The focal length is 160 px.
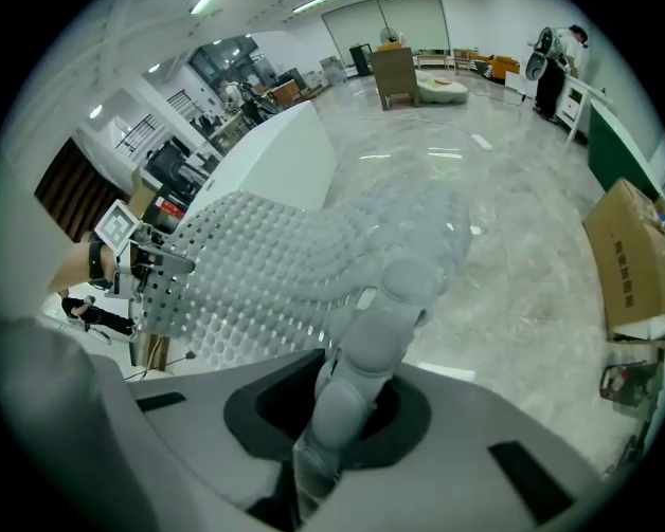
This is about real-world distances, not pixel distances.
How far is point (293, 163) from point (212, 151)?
2.06m

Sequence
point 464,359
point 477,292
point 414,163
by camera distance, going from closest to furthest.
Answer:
point 464,359
point 477,292
point 414,163

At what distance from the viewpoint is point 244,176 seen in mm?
558

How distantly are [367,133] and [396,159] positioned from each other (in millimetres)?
634

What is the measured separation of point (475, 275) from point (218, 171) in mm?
1643

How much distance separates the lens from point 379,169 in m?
1.08

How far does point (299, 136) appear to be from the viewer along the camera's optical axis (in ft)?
2.65

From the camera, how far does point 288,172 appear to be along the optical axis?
782 millimetres

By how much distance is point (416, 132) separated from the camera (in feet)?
3.69

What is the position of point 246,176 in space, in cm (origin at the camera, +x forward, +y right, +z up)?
(56.2, -35.4, 37.1)

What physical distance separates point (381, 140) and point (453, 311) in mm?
1526

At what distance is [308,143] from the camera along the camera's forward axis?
35.39 inches

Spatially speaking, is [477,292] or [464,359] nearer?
[464,359]

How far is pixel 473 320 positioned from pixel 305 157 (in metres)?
1.26

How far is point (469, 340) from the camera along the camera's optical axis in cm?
50.9

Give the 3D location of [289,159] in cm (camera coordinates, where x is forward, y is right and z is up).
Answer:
(77.3, -23.6, 59.0)

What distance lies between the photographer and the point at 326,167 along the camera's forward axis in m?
1.14

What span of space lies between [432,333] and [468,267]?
361mm

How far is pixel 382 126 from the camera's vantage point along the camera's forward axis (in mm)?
1346

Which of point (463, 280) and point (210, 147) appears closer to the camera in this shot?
point (463, 280)

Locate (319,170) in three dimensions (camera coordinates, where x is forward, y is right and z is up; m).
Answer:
(1.049, -0.095, 0.685)

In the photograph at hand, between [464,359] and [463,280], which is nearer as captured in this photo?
[464,359]

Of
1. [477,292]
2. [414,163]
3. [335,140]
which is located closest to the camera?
[477,292]
